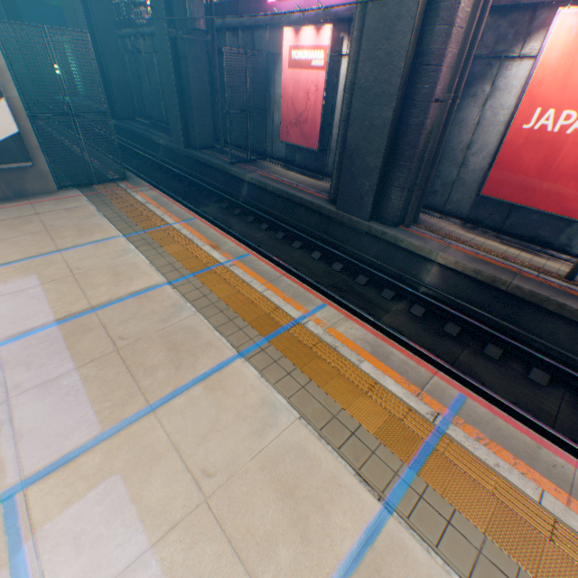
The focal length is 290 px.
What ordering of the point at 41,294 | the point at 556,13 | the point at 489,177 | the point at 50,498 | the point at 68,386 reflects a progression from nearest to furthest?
the point at 50,498 < the point at 68,386 < the point at 41,294 < the point at 556,13 < the point at 489,177

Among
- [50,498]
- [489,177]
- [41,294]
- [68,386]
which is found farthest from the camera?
[489,177]

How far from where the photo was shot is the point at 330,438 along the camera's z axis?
4.07 m

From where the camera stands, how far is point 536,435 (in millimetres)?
4293

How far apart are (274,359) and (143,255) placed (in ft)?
16.3

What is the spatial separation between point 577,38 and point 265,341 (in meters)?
10.0

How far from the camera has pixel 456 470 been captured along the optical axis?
3820 millimetres

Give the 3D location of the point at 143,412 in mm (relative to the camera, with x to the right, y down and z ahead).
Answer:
(-2119, 1791, 4199)

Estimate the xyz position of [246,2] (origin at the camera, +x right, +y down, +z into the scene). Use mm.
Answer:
(-2137, -14286, 14398)

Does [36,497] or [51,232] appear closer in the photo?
[36,497]

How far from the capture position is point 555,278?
7.97 m

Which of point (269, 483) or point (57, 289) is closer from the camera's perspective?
point (269, 483)

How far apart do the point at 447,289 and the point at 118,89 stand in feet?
99.8

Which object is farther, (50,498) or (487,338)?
(487,338)

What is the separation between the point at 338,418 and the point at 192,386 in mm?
2308

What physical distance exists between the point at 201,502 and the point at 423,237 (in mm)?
9331

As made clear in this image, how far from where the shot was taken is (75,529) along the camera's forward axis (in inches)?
122

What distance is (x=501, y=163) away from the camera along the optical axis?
8617 millimetres

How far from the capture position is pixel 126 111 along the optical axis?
2588cm

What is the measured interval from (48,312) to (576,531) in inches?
346

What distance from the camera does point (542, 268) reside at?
328 inches

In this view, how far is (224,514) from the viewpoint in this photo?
10.8 ft

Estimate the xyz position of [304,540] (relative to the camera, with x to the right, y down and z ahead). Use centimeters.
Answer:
(17, 273, 314)
